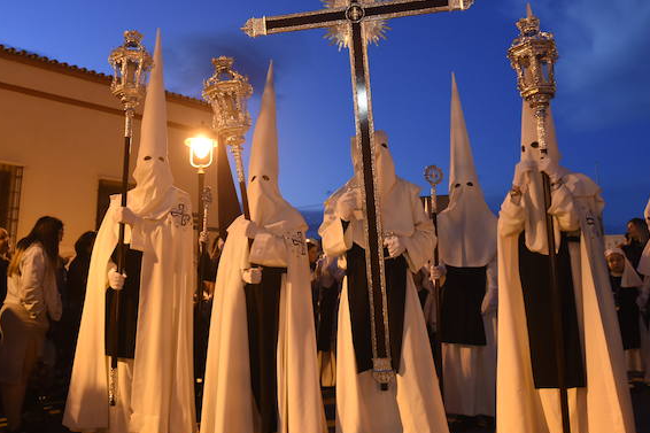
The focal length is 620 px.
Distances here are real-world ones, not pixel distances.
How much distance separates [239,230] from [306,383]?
1243 mm

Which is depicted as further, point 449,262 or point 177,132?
point 177,132

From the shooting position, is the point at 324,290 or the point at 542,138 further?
the point at 324,290

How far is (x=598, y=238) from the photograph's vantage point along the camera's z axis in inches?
167

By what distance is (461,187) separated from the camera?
664cm

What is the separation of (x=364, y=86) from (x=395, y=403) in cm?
232

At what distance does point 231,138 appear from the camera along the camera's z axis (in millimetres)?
5048

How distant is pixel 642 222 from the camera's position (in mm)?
9065

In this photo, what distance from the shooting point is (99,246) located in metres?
5.32

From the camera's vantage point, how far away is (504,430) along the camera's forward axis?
415 cm

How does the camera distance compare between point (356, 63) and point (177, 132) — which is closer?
point (356, 63)

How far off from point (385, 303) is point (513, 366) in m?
0.94

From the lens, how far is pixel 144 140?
18.0 feet

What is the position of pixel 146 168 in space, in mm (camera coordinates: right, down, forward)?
(-1549, -423, 5361)

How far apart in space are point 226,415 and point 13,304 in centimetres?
248

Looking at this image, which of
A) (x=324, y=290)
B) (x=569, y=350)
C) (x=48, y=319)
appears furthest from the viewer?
(x=324, y=290)

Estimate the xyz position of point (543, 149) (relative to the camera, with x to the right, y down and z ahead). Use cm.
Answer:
(144, -44, 408)

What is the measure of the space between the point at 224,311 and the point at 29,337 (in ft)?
6.66

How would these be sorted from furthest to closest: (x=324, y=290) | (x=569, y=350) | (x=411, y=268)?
1. (x=324, y=290)
2. (x=411, y=268)
3. (x=569, y=350)

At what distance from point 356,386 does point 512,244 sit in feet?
4.88

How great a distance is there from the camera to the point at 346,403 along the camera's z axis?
443cm

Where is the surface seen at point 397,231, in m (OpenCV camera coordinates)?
(0.56, 0.11, 4.83)

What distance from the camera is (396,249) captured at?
15.3ft
